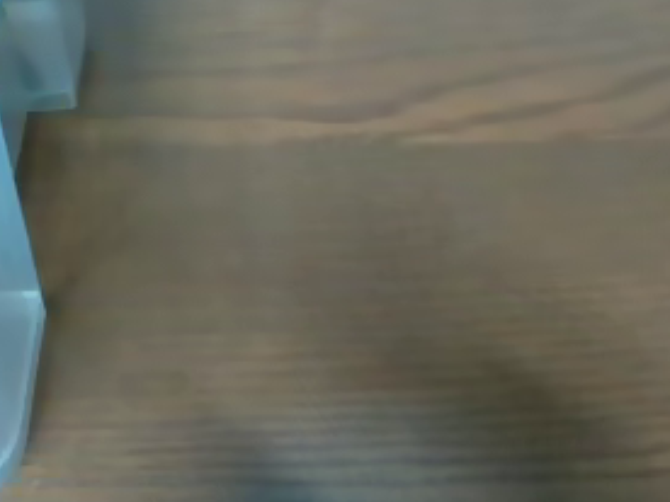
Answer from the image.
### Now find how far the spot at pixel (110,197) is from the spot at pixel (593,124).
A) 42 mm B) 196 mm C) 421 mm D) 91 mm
B

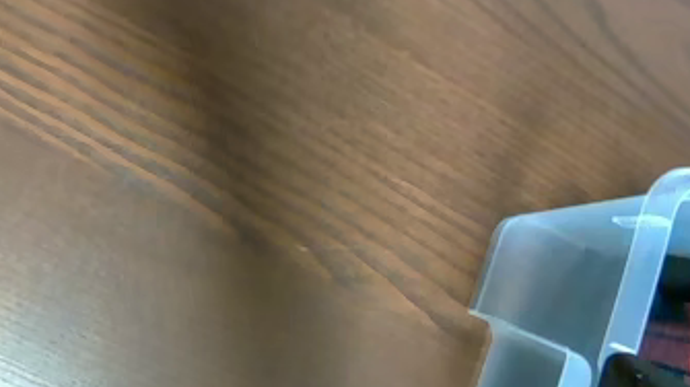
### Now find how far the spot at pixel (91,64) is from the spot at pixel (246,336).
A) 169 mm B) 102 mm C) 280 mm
A

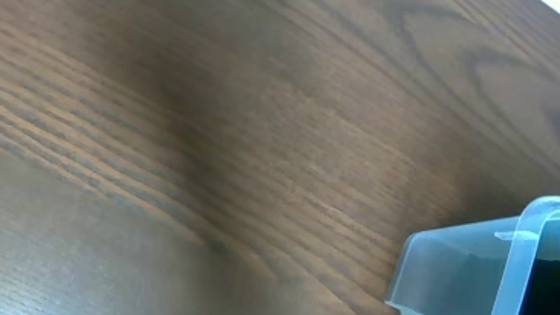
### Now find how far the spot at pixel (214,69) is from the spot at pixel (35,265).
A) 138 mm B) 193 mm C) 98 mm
B

